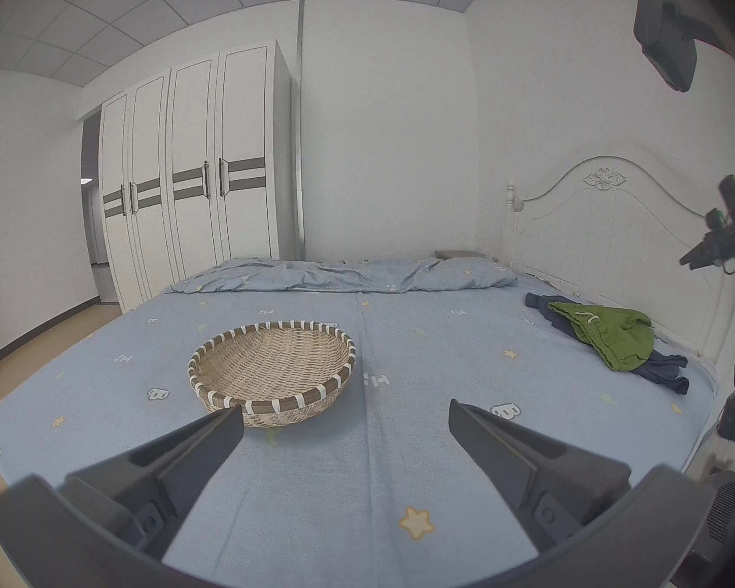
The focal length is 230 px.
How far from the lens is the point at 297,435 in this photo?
27.7 cm

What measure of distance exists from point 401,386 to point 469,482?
195 mm

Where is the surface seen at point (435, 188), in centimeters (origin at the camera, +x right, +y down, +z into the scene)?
(58.5, -89.4, 181.1)

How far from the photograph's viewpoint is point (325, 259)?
6.118ft

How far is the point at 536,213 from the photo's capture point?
3.726ft

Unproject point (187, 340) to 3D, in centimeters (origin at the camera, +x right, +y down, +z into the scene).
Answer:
(-47.1, 12.3, 48.3)

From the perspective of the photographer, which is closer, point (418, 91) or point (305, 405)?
point (305, 405)

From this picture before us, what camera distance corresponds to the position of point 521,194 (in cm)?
123.4

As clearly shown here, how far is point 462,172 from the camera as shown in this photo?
1783mm

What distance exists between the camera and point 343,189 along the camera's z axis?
1748 mm

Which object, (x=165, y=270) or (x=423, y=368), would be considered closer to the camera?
(x=423, y=368)

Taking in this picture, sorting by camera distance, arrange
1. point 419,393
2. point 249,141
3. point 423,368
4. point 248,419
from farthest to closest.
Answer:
point 249,141 → point 423,368 → point 419,393 → point 248,419

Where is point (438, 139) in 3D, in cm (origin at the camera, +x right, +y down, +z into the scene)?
(62.0, -130.0, 167.8)

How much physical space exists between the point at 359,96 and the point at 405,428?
2184 mm

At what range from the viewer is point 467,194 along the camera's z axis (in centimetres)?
184.9

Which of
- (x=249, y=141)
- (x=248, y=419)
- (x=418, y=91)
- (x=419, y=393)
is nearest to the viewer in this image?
(x=248, y=419)

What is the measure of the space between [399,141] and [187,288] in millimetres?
1837

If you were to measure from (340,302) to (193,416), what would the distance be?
54.8 centimetres

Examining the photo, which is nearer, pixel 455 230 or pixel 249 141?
pixel 249 141

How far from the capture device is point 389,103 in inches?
60.91

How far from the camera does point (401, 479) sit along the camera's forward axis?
0.224 meters

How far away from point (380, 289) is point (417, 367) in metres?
0.473

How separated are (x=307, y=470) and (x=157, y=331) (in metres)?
0.628
